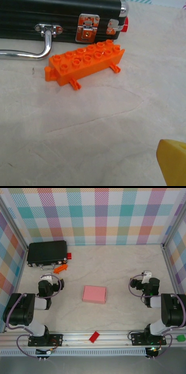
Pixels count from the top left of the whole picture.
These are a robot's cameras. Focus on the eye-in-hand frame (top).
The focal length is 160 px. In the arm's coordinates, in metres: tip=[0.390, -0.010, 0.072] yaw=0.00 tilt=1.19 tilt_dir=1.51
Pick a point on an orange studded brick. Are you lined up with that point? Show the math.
Orange studded brick: pixel (85, 62)
Spot straight below the gripper: (66, 173)
Error right in the picture ≈ 0.017 m
Error up in the picture ≈ 0.115 m
Picture right, in the arm's axes = (cos(yaw), sin(yaw)) = (cos(0.00), sin(0.00)) = (1.000, 0.000)
Picture up, in the arm's axes = (-sin(yaw), cos(yaw)) = (0.000, 1.000)
Move = error right × picture right + error up × picture up = 0.017 × (1.000, 0.000) + 0.115 × (0.000, 1.000) = (0.017, 0.115) m
Target = tip + move = (0.390, -0.010) + (0.017, 0.115) = (0.407, 0.105) m
Distance to move = √(0.017² + 0.115²) = 0.116 m
Lined up (within 0.02 m)? 0.116 ≥ 0.02, so no
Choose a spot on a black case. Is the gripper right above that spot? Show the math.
Black case: pixel (28, 9)
Spot straight below the gripper: (66, 173)
Error right in the picture ≈ -0.057 m
Error up in the picture ≈ 0.165 m
Picture right, in the arm's axes = (cos(yaw), sin(yaw)) = (cos(0.00), sin(0.00)) = (1.000, 0.000)
Picture up, in the arm's axes = (-sin(yaw), cos(yaw)) = (0.000, 1.000)
Move = error right × picture right + error up × picture up = -0.057 × (1.000, 0.000) + 0.165 × (0.000, 1.000) = (-0.057, 0.165) m
Target = tip + move = (0.390, -0.010) + (-0.057, 0.165) = (0.333, 0.155) m
Distance to move = √((-0.057)² + 0.165²) = 0.175 m
Lined up (within 0.02 m)? 0.175 ≥ 0.02, so no
